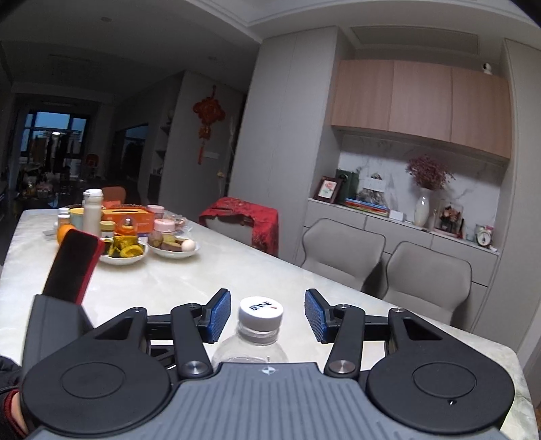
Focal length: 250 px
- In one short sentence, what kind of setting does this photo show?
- The photo shows an indoor dining area with a long white table.
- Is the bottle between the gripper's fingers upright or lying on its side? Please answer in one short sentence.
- The bottle is standing upright.
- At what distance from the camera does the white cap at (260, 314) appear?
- 0.14 metres
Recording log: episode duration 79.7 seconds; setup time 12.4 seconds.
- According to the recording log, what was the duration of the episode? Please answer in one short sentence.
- The episode duration was 79.7 seconds.
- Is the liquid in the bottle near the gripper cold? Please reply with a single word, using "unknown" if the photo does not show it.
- Unknown
